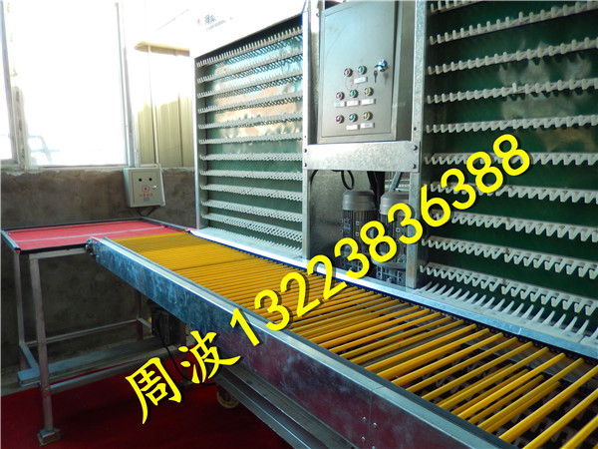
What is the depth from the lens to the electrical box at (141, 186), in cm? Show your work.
Edges: (144, 166), (144, 207)
True size parallel to the image plane ≈ 28.4 cm
Size in the image = 207 - 166 = 41 px
Focal length ≈ 430 px
Depth = focal length * true size / size in the image = 430 * 28.4 / 41 = 297.9 cm
